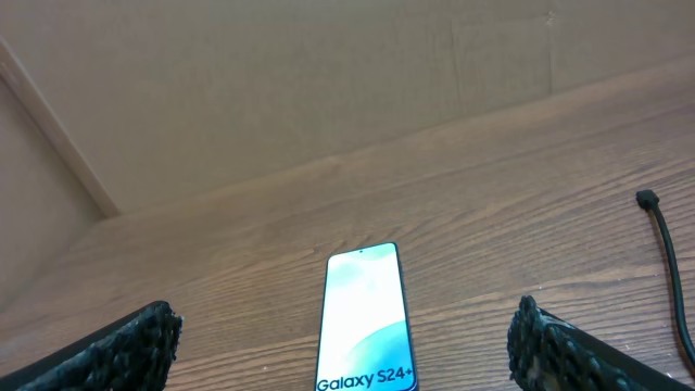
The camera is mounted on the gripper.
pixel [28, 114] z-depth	589 mm.
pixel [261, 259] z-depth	425 mm.
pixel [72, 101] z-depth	579 mm.
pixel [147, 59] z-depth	547 mm.
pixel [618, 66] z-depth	562 mm.
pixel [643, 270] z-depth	264 mm.
